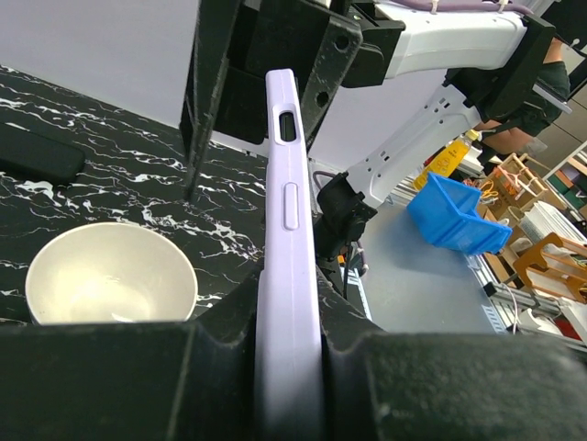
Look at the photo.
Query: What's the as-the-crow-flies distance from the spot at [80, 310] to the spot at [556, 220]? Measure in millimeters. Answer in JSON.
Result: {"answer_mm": 2890}
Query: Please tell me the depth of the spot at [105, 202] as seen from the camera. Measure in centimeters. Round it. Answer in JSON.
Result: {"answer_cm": 50}
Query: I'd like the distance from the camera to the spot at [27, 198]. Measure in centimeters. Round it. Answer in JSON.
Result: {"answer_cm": 45}
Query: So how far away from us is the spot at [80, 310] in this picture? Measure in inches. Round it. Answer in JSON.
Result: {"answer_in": 15}
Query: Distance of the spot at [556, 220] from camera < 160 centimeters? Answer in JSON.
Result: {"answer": false}
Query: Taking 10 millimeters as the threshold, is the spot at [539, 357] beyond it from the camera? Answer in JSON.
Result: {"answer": true}
